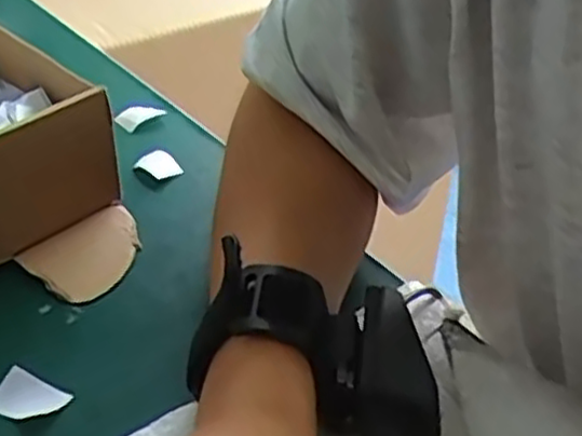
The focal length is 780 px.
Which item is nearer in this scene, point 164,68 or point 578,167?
point 578,167

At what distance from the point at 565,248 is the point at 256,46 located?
17.6 centimetres

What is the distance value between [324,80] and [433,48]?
0.06m

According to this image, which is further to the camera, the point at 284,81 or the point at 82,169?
the point at 82,169

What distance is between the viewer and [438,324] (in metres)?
0.37

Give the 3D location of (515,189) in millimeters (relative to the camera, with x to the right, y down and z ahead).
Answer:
(86, -11, 303)

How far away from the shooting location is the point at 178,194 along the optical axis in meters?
0.44

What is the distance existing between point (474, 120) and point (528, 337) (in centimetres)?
10.5

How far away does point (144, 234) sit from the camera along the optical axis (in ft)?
1.36

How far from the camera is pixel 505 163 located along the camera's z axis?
297 mm

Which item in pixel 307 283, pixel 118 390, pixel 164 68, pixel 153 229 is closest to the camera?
pixel 307 283

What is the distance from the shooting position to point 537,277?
32.2cm

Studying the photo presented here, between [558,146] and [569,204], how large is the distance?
0.071 feet

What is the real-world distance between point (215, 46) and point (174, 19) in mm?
156

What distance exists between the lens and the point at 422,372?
0.29m

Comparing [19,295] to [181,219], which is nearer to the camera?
[19,295]

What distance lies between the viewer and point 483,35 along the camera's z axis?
11.20 inches

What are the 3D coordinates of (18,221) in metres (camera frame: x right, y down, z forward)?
(-0.147, 0.002, 0.414)

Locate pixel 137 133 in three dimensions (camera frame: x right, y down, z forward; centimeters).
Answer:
(-9.8, -5.4, 49.3)

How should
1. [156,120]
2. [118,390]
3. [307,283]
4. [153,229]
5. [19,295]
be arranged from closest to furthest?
[307,283] < [118,390] < [19,295] < [153,229] < [156,120]

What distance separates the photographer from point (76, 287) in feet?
1.24

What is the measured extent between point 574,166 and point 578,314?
0.223 feet

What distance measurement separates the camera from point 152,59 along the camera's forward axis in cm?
75.9
